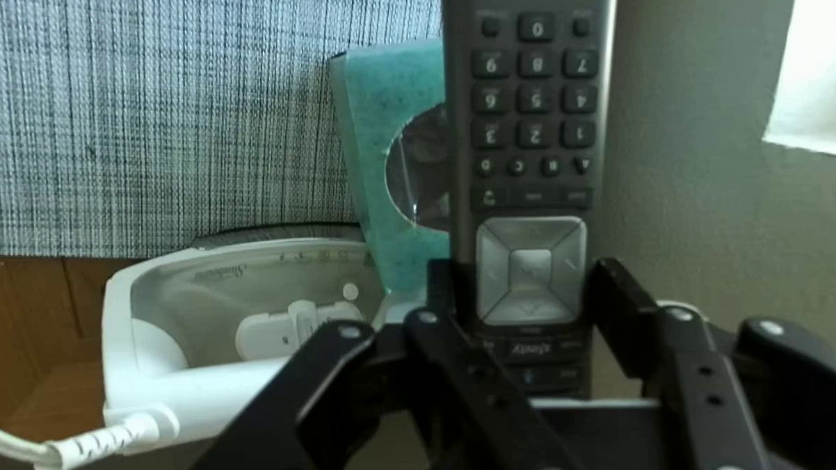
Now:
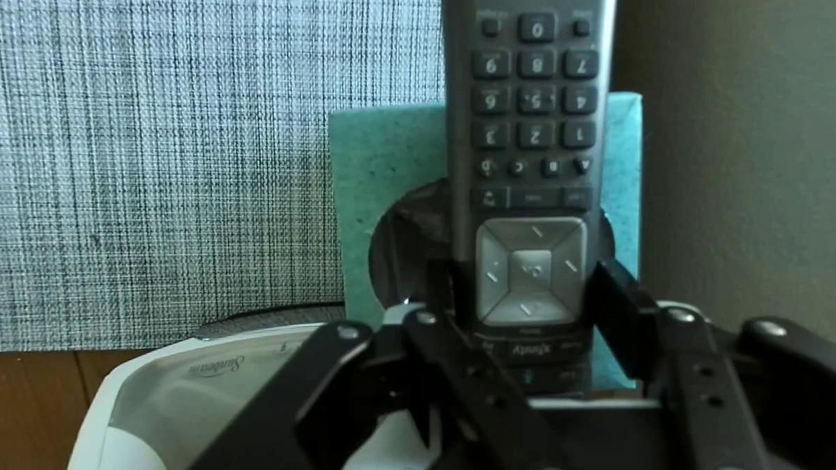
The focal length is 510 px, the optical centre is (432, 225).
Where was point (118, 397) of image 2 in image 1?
[132, 297]
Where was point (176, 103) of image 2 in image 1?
[182, 26]
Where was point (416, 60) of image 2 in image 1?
[410, 13]
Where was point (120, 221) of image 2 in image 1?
[118, 135]
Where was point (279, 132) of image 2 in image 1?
[281, 65]
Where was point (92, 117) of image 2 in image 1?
[93, 30]
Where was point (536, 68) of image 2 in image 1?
moved
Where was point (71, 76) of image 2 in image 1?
out of view
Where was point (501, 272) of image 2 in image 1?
moved
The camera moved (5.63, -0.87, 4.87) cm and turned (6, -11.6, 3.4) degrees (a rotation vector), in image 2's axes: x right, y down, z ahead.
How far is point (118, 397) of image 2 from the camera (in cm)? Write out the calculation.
Same point in image 1: (132, 297)
Lens distortion: small
Corrected for the turn = (132, 297) rotated by (-6, 11.6, -3.4) degrees = (259, 357)
Parallax in x = 259 − 118 = 141 px
Pixels from centre = 259 − 432 = -173 px
Depth = (focal length × move right − pixels from centre × move ahead) / parallax = (510 × 5.63 − (-173) × 4.87) / 141 = (2871.3 − (-842.51)) / 141 = 3713.81 / 141 = 26.3 cm
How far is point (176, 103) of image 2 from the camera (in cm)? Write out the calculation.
Same point in image 1: (182, 26)
Lens distortion: small
Corrected for the turn = (182, 26) rotated by (-6, 11.6, -3.4) degrees = (297, 108)
Parallax in x = 297 − 176 = 121 px
Pixels from centre = 297 − 432 = -135 px
Depth = (focal length × move right − pixels from centre × move ahead) / parallax = (510 × 5.63 − (-135) × 4.87) / 121 = (2871.3 − (-657.45)) / 121 = 3528.75 / 121 = 29.2 cm
